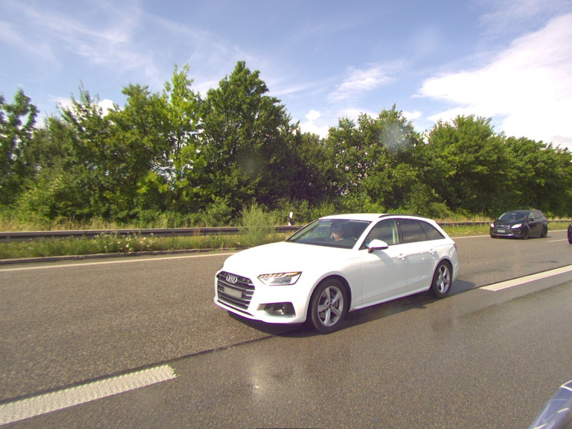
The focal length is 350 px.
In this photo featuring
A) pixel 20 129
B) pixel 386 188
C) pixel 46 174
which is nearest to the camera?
pixel 46 174

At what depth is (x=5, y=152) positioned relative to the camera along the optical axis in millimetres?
16040

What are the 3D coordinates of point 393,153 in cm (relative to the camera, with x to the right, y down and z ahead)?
(817, -443, 2691)

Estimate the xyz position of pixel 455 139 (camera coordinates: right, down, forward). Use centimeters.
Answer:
(1489, -635, 3099)

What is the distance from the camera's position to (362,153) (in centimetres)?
3197

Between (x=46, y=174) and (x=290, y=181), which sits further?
(x=290, y=181)

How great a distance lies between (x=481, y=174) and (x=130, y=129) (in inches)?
1280

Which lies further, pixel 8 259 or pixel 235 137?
pixel 235 137

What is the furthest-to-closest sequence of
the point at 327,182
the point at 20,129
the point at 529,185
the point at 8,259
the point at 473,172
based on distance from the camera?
the point at 529,185 > the point at 473,172 > the point at 327,182 > the point at 20,129 > the point at 8,259

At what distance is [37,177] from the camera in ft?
52.2

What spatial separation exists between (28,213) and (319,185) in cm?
1559

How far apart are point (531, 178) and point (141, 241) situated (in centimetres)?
4286

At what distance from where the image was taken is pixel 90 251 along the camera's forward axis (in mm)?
10875

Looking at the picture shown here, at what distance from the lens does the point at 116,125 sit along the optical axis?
638 inches

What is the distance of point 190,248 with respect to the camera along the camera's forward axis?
498 inches

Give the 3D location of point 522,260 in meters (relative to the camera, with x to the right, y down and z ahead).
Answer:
(6.97, 1.30, 10.46)

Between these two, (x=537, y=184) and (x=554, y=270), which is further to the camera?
(x=537, y=184)

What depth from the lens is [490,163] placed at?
100 feet

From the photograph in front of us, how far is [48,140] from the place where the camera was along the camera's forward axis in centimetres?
1572

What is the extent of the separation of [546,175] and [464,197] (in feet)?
50.1

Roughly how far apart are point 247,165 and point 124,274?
450 inches

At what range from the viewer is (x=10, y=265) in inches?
358

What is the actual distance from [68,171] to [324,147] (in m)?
17.4
